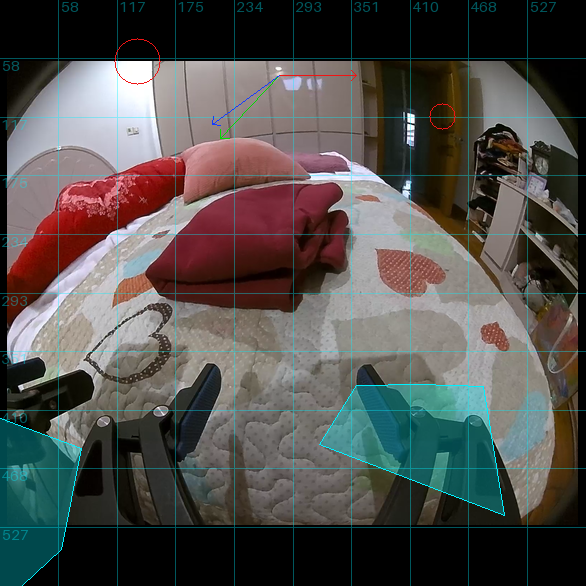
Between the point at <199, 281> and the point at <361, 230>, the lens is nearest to the point at <199, 281>.
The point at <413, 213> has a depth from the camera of 0.366m.
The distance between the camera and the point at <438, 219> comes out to 1.674m.
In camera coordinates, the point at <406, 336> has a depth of 0.163m.
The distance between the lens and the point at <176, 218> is 0.462m.
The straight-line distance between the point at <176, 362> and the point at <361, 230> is 0.296m.
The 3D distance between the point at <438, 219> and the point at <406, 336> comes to 2.241m.
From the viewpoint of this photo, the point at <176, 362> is 0.162m away.
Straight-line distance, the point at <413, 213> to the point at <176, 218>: 0.543m.
